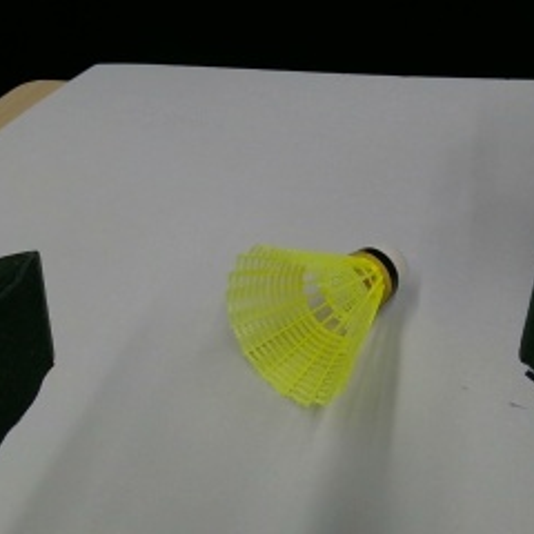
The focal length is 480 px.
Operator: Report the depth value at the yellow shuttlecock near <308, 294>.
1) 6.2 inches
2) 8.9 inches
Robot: 2) 8.9 inches
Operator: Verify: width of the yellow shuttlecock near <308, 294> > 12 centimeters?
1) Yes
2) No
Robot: 2) No
